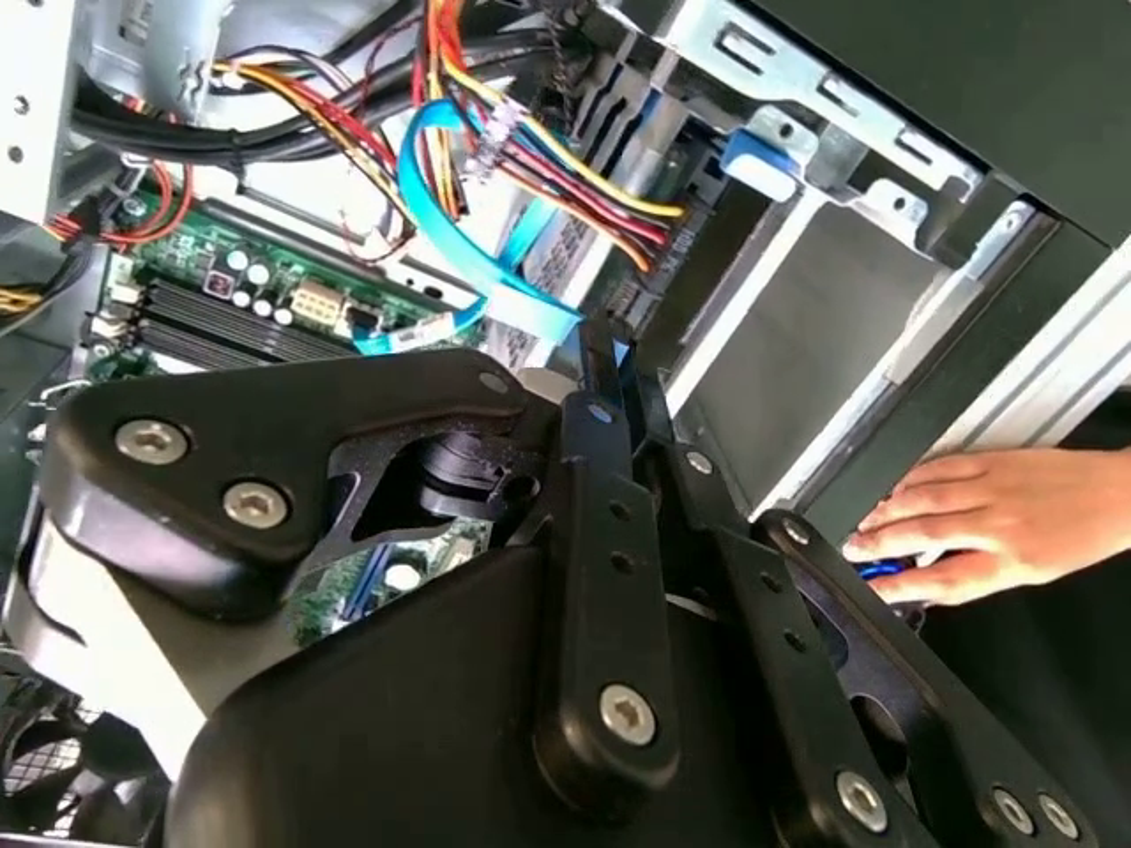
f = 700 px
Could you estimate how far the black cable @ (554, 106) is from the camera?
26.4 cm

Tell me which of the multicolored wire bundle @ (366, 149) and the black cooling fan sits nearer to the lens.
The multicolored wire bundle

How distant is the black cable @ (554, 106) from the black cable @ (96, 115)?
14.9 cm

